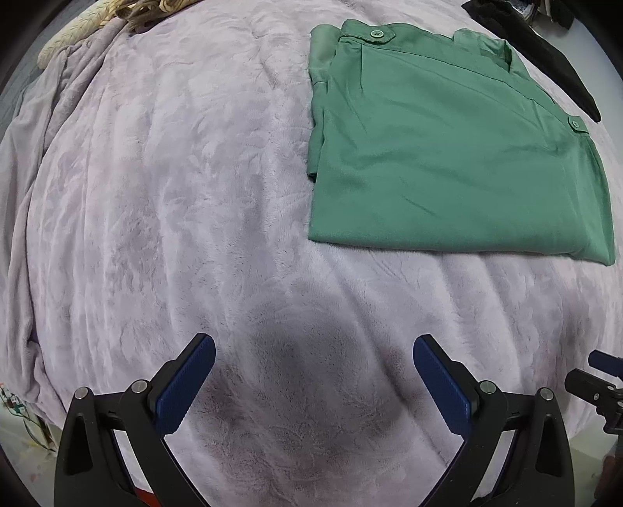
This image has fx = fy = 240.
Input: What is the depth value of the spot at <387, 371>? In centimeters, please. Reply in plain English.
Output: The range from the camera to the spot at <387, 371> is 21.4 centimeters.
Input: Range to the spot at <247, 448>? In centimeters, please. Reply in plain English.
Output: From where the picture was taken, the spot at <247, 448> is about 19.8 centimeters away.
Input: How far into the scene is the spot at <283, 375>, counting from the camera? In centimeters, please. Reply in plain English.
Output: Measured from the camera, the spot at <283, 375> is 21.6 centimeters away.
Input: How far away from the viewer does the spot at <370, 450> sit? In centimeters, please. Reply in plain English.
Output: The spot at <370, 450> is at a depth of 19.6 centimeters.
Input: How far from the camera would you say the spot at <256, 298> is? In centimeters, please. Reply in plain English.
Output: The camera depth at the spot at <256, 298> is 23.2 centimeters.
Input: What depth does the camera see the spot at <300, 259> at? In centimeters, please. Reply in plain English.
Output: The spot at <300, 259> has a depth from the camera of 24.0 centimeters.
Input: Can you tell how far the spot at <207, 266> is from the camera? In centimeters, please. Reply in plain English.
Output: The spot at <207, 266> has a depth from the camera of 23.9 centimeters.
